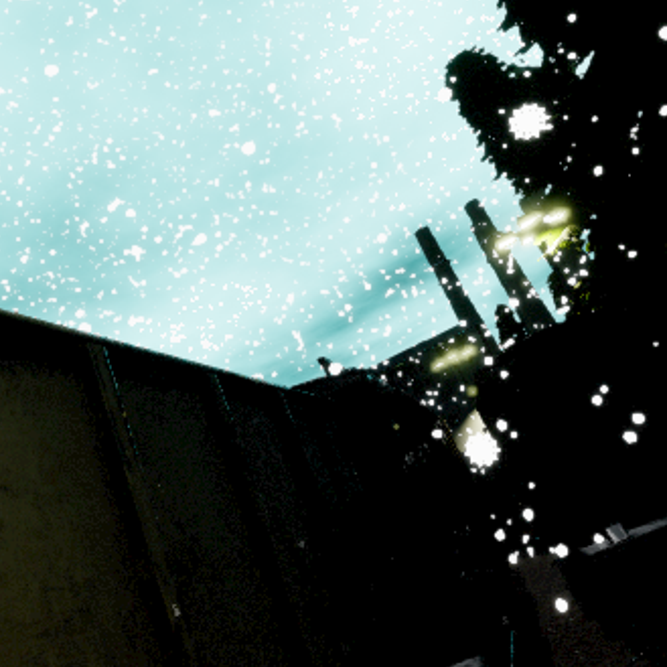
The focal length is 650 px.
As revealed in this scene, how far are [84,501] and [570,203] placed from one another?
2007 cm

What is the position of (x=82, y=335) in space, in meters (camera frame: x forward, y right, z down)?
(2.73, -1.10, 0.00)

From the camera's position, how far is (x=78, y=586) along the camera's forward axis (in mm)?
2186

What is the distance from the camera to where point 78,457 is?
2491 mm

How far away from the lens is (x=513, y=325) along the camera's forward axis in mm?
74737

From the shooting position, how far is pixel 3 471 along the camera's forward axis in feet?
6.84

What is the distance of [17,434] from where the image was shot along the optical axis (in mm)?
2223

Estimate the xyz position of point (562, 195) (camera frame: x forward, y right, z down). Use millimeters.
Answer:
(21225, 7123, -4460)

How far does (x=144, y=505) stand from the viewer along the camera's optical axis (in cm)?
263

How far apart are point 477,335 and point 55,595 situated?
5881 centimetres

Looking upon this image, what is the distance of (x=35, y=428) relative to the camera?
91.7 inches

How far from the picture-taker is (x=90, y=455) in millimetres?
2570

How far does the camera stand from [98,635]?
2178 mm

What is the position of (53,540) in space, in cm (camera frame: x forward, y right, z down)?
(217, -97, 70)
